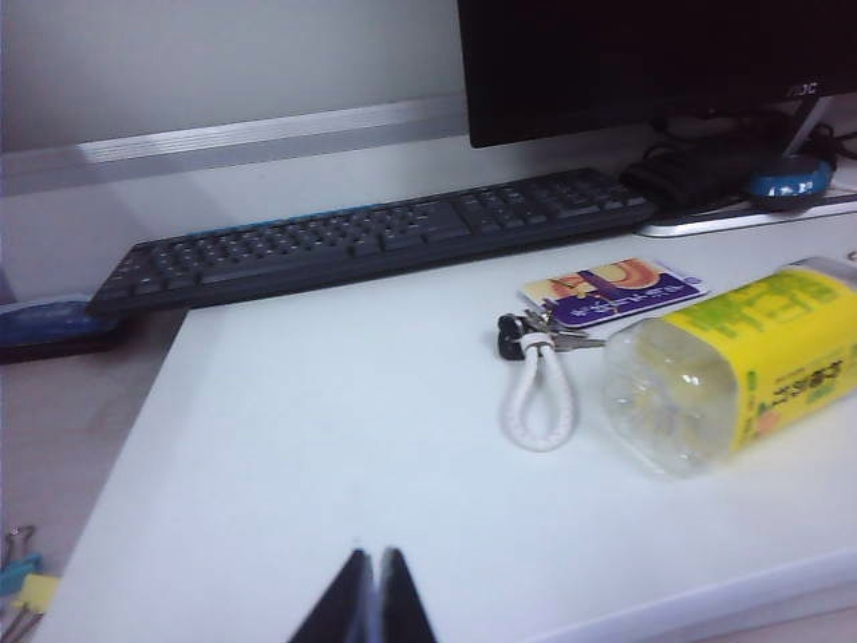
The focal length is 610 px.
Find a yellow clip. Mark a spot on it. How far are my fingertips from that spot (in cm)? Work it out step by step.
Where the fingertips would meet: at (380, 566), depth: about 9.5 cm
Yellow clip: at (36, 592), depth: about 28.8 cm
Ahead = object depth - fingertip depth = 28.8 - 9.5 = 19.3 cm
Right of the fingertips: about -18.2 cm
Down from the fingertips: about 9.0 cm
Distance = sqrt(ahead^2 + right^2 + down^2) = sqrt(19.3^2 + (-18.2)^2 + 9.0^2) = 28.0 cm
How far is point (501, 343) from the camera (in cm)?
35.1
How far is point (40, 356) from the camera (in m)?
0.51
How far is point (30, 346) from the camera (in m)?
0.52
